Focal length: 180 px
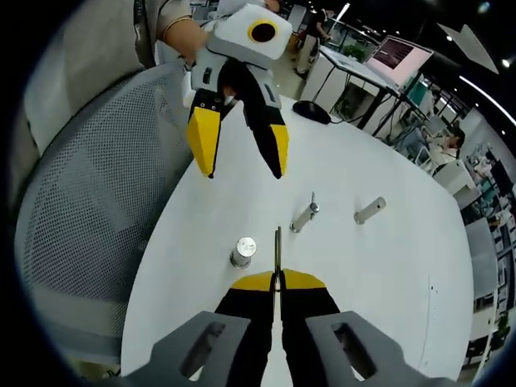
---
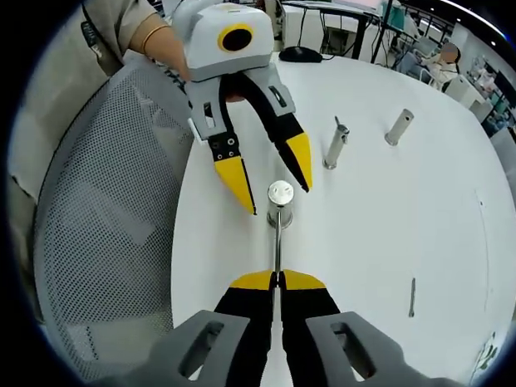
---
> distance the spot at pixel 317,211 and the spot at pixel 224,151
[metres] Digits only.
0.114
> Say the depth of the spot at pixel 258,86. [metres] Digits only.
0.136
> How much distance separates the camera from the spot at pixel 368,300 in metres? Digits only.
0.131
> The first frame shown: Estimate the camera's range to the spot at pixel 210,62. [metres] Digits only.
0.122
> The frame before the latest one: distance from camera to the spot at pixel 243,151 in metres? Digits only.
0.309
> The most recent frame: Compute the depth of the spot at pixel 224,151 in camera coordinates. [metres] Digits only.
0.128
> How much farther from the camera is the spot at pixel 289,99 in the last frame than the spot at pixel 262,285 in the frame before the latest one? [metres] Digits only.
0.057
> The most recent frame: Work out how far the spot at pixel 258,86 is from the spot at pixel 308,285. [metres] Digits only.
0.157
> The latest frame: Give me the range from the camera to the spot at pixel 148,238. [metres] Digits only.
0.207
